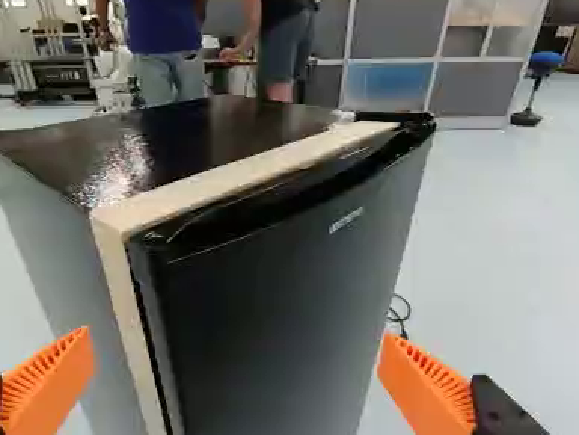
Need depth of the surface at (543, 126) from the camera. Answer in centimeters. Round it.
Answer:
418 cm.
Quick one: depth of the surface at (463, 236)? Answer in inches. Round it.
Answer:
77 in.
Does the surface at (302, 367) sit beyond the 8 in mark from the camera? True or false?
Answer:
True.
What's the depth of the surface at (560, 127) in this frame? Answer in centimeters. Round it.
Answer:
413 cm.
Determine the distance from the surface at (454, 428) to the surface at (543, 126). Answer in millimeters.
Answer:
4881 mm.
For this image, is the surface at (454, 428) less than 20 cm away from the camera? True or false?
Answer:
True.
